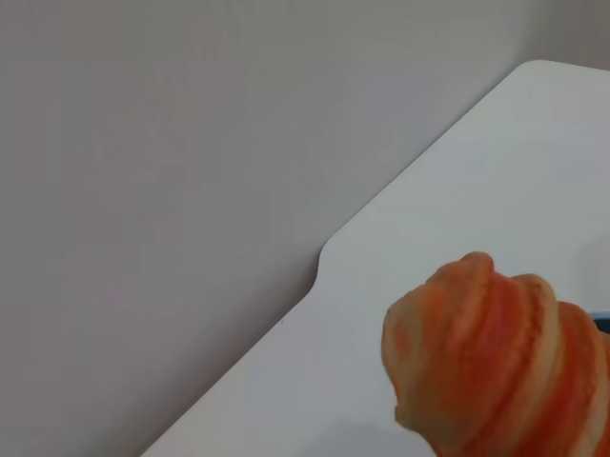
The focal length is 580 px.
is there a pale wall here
yes

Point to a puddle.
no puddle in this image

